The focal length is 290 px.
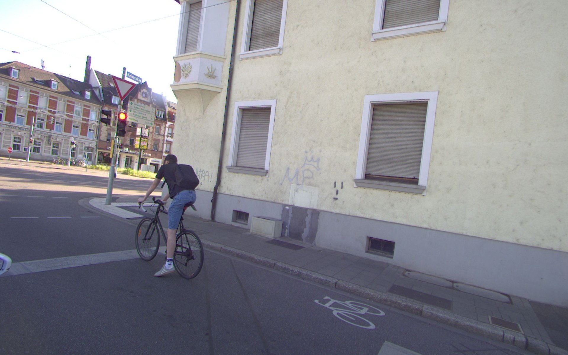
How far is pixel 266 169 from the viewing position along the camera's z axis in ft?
26.7

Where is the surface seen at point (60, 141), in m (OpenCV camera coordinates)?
(-38.19, -7.18, 49.54)

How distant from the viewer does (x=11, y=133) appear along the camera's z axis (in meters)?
44.1

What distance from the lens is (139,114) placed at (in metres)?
10.7

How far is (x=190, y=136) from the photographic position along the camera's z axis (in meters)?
9.90

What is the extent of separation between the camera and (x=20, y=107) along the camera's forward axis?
4459cm

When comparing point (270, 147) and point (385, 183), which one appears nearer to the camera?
point (385, 183)

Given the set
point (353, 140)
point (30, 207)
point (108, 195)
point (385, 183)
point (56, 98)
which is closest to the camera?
point (385, 183)

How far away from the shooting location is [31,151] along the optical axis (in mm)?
46381

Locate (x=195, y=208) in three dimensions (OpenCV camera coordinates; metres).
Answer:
(-1.34, 0.33, 4.33)

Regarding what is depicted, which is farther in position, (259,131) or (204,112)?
(204,112)

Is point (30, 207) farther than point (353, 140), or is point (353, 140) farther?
point (30, 207)

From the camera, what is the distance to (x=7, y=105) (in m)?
43.3

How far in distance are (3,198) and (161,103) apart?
65.7 m

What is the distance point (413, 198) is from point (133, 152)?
204 ft

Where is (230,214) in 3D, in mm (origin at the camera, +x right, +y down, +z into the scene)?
(-1635, 842, 8684)

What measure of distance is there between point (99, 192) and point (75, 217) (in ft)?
23.4

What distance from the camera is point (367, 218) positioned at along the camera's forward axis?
262 inches

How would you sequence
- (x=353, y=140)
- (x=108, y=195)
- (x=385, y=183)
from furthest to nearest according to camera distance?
(x=108, y=195)
(x=353, y=140)
(x=385, y=183)

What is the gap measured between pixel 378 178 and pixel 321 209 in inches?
60.9

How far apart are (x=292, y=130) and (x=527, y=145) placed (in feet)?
16.2

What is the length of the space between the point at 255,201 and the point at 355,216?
2.90m

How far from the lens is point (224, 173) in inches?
355
